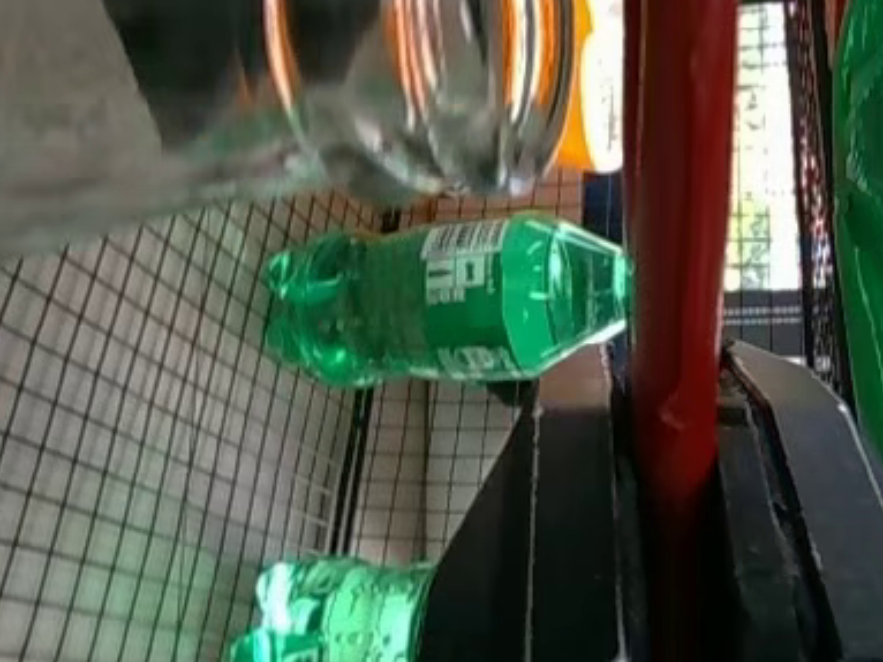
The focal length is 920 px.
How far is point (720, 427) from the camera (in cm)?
7.4
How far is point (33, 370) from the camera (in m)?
0.237
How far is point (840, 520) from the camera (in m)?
0.064
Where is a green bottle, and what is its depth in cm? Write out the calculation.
Pixel: (492, 298)
Opposite edges: (444, 224), (449, 377)
Span in pixels = sqrt((449 - 444)^2 + (377 - 224)^2) = 153 px
True span: about 5.3 cm
Distance = focal length * true span / span in pixels = 920 * 5.3 / 153 = 31.9 cm
